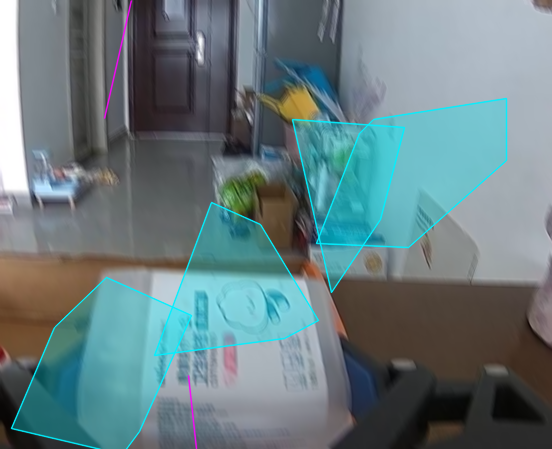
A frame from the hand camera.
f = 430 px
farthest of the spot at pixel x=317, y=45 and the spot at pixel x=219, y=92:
the spot at pixel x=219, y=92
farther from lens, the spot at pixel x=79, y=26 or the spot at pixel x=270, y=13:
the spot at pixel x=79, y=26
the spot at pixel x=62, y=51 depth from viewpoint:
273 cm
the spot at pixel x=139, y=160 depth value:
362 cm
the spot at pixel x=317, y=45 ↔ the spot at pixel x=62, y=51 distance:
186 cm
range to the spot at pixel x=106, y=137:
367 cm
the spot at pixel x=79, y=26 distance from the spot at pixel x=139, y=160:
133 cm
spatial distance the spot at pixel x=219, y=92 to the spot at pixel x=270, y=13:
190 cm
